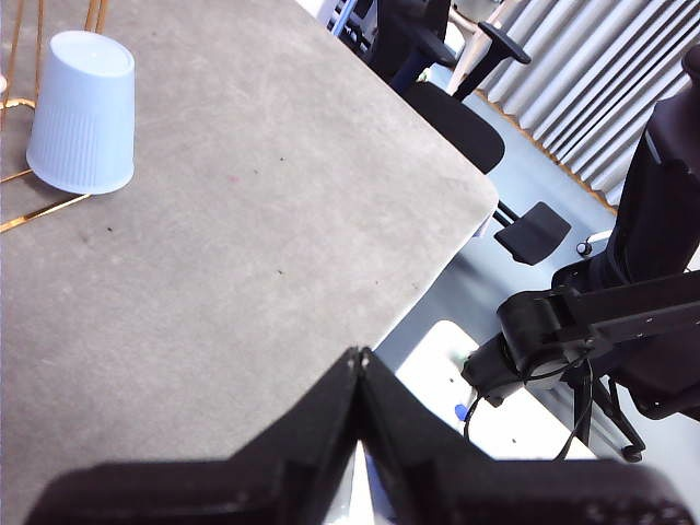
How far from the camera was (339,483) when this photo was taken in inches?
3.92

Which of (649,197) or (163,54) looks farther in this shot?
(649,197)

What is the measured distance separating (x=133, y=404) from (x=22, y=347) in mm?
90

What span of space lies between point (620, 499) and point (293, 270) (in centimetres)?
50.3

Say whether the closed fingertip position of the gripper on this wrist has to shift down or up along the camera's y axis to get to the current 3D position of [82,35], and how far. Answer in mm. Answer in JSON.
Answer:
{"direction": "up", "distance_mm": 200}

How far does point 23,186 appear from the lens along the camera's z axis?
0.452 metres

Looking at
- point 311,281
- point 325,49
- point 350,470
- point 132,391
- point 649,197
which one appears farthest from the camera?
point 649,197

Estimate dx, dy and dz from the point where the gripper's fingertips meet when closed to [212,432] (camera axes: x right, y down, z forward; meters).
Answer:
(-0.116, 0.109, 0.265)

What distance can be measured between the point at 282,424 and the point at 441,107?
1966 mm

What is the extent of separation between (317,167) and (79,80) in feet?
1.154

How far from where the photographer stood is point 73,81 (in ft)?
1.186

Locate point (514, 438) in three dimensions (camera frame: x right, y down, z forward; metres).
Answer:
(0.175, 0.196, 0.558)

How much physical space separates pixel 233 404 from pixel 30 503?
15.1 cm

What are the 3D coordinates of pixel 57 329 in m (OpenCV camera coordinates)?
(-0.233, 0.052, 0.388)

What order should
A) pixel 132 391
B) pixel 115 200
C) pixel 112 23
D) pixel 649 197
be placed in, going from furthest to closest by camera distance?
pixel 649 197, pixel 112 23, pixel 115 200, pixel 132 391

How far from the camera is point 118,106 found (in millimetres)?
394

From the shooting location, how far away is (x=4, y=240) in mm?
412

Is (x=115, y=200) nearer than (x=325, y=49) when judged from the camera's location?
Yes

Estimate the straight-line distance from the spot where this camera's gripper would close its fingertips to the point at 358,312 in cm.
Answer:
42.2

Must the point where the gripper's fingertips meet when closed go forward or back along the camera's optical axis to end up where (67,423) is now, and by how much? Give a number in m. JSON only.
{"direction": "forward", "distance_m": 0.220}

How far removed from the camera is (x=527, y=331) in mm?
499

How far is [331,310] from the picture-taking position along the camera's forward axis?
53.7 cm

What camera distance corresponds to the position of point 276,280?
52.4 centimetres

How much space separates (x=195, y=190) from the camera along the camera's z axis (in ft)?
1.790

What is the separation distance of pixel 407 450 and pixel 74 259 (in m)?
0.432

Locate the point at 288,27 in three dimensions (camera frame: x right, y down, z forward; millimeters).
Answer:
(-125, -421, 892)

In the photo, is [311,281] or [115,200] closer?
[115,200]
